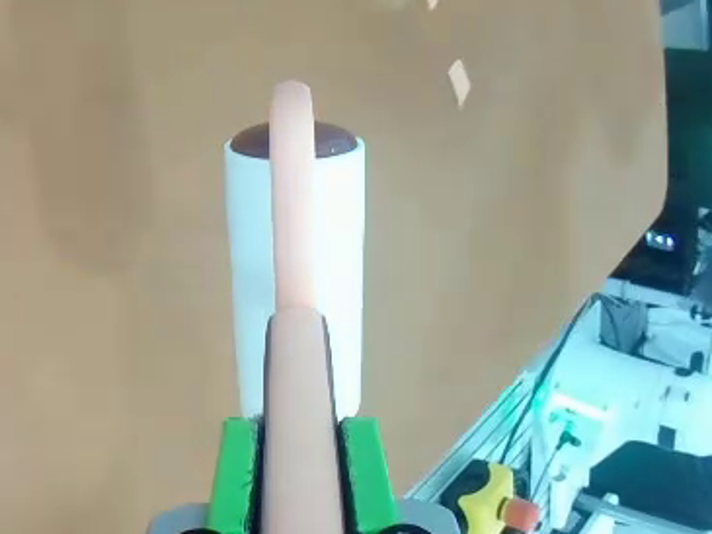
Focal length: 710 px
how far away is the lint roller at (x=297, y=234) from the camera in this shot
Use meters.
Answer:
0.162
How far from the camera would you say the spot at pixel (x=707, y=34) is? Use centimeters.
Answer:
220.2
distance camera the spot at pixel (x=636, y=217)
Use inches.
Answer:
35.1
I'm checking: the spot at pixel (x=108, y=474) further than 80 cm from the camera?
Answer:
No.
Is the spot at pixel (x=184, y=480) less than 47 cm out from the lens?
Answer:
Yes.
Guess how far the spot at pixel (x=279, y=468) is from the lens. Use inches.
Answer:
4.9
